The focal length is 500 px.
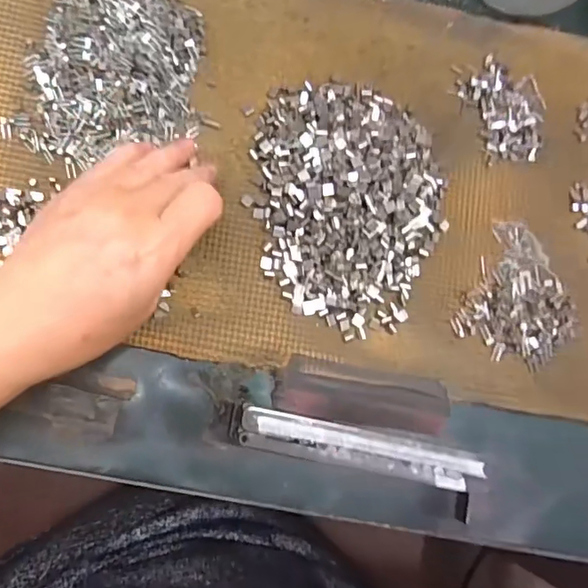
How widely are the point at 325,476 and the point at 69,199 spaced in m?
0.220

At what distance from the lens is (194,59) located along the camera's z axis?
307 millimetres

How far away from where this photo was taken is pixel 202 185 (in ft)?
0.790

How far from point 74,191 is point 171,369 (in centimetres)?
12.2

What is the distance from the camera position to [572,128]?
0.386m

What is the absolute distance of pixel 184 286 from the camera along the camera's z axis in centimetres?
29.3

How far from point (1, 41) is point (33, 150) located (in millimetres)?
72

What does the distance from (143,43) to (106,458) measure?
0.811ft

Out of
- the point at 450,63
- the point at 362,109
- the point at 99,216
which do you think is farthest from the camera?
the point at 450,63

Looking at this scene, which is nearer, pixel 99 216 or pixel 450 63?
pixel 99 216

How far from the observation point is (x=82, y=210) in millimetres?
216

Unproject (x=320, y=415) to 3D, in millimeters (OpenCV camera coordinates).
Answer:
(12, 72, 308)

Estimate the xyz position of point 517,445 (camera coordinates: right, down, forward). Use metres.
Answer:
(0.138, 0.097, 0.358)

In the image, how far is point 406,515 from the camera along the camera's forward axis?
0.331 metres

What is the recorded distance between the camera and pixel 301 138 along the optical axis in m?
0.312

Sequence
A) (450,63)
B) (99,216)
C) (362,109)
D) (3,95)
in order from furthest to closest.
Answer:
(450,63) > (362,109) > (3,95) > (99,216)

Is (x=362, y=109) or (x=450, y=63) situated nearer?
(x=362, y=109)

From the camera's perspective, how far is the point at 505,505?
0.346 metres

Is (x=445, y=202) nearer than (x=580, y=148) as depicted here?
Yes

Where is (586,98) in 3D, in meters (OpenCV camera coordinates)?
(0.199, -0.139, 0.394)

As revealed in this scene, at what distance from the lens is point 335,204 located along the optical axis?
0.311m

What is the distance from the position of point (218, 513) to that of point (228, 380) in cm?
13.1

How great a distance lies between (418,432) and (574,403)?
0.347 ft
